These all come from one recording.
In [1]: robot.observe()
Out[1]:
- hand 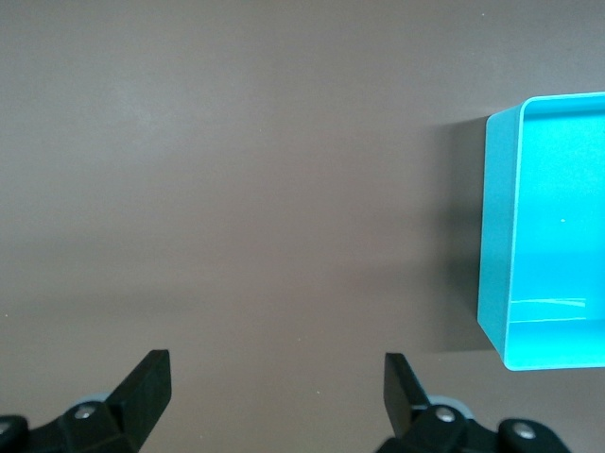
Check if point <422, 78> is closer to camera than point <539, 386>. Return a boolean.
true
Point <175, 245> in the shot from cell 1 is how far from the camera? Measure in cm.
52.9
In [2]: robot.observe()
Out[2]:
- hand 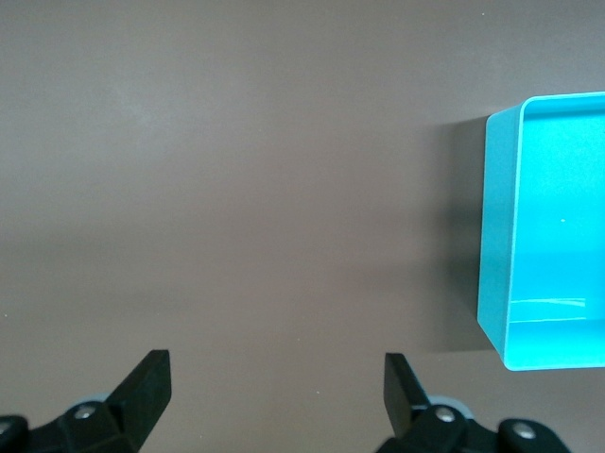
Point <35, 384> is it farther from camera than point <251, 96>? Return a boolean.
true
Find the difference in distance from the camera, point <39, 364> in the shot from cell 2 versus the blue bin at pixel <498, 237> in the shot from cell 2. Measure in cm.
12.2
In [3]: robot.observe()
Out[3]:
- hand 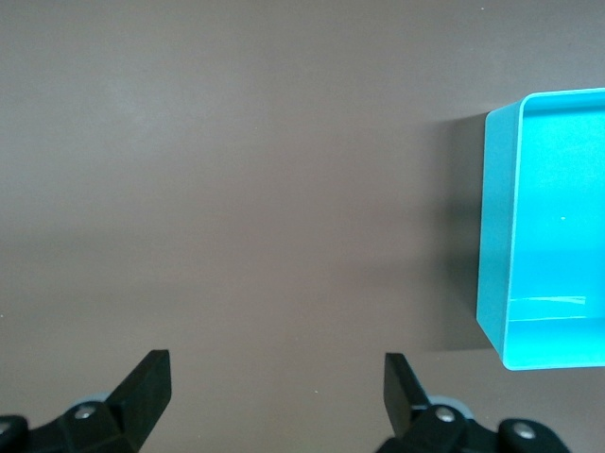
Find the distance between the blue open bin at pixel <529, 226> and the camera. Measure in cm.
50.0
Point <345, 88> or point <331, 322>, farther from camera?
point <331, 322>
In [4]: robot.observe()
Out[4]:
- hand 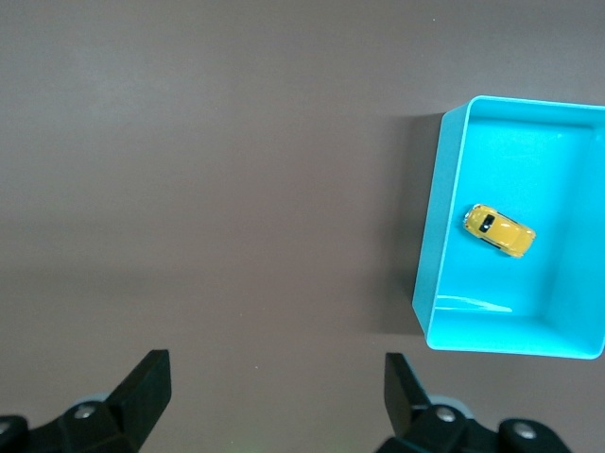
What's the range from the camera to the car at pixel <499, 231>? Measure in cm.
51.3
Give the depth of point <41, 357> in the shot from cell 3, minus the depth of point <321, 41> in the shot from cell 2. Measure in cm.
10.4
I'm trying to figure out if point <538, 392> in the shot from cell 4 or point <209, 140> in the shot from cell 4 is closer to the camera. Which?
point <209, 140> in the shot from cell 4
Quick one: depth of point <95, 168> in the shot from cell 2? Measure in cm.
50.8
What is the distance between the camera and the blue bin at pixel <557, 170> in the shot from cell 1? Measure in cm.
48.8
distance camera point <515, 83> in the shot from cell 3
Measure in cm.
46.3
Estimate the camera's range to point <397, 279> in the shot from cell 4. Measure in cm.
56.6
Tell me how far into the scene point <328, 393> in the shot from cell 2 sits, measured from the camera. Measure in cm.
57.2
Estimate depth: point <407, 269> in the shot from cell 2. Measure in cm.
52.6
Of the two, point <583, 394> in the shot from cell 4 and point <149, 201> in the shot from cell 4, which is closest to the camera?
point <149, 201> in the shot from cell 4
